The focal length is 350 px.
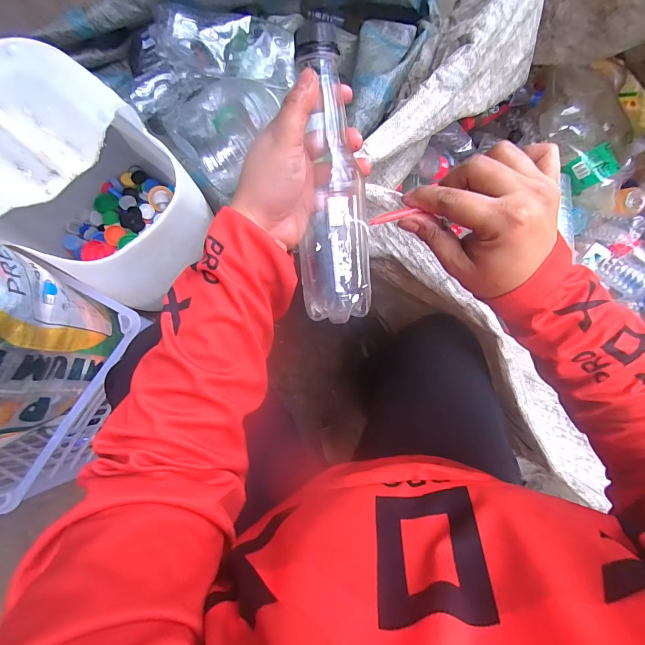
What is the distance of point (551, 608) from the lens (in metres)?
0.168

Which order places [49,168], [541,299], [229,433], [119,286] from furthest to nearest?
[119,286], [49,168], [229,433], [541,299]

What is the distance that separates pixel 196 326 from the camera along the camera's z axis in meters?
0.240

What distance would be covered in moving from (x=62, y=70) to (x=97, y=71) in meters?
0.313

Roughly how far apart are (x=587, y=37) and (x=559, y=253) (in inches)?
26.26

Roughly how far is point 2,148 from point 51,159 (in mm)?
67

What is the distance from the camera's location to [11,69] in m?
0.413

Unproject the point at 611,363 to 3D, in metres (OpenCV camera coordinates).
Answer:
(0.197, 0.028, 0.238)

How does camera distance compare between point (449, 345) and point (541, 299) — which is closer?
point (541, 299)

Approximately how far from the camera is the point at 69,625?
138 millimetres

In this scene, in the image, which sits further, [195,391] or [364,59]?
[364,59]

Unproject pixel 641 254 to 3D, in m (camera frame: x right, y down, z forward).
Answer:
(0.714, -0.152, 0.784)

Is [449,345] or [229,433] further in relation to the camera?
[449,345]

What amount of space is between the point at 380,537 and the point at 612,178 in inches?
35.27

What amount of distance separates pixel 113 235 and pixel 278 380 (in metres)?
0.528

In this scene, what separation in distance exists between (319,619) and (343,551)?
4.9 cm

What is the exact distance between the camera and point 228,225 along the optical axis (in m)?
0.238

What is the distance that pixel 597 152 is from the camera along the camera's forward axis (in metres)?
0.742

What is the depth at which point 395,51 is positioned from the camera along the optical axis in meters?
0.647

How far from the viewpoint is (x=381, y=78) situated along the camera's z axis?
0.564m

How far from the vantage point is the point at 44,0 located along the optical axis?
780 mm

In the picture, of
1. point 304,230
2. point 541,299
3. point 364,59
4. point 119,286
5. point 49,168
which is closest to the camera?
point 541,299

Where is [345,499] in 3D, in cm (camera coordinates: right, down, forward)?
(1.6, 12.4, 24.6)
